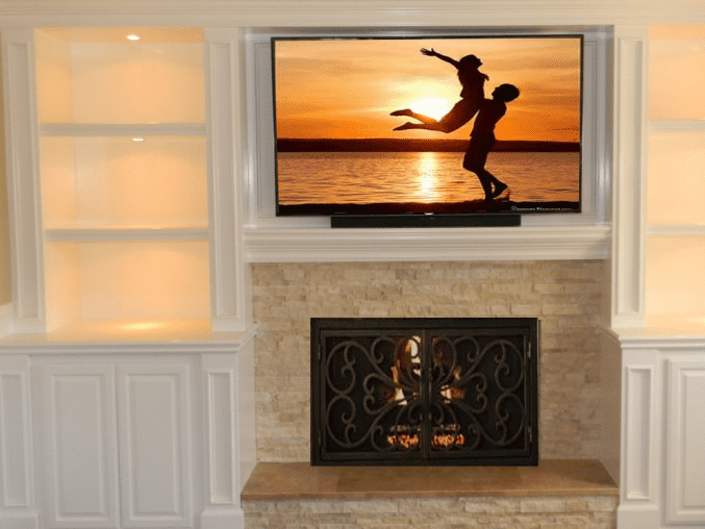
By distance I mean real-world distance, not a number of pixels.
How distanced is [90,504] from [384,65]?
8.14 feet

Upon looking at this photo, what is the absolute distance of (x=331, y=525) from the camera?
13.0 feet

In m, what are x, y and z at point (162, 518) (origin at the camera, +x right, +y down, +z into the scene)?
(-0.87, 1.17, 3.95)

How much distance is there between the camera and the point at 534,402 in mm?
4245

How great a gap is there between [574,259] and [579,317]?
310mm

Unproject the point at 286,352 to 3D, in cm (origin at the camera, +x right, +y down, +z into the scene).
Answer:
(-33, 45, 435)

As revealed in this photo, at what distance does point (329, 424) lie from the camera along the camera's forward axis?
14.2 feet

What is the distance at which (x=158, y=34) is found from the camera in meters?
4.11

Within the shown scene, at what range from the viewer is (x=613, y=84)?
3863 millimetres

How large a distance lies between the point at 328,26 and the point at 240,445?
6.57 feet

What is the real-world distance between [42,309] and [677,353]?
2985mm

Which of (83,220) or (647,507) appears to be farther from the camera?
(83,220)

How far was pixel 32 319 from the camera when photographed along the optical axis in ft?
13.5

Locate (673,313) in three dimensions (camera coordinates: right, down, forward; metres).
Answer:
(1.67, 0.26, 4.26)

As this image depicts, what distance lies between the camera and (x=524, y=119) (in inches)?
159

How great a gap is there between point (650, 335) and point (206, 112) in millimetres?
2307

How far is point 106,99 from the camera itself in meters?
4.45

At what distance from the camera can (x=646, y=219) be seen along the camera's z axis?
3.91 metres

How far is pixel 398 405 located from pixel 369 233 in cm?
92
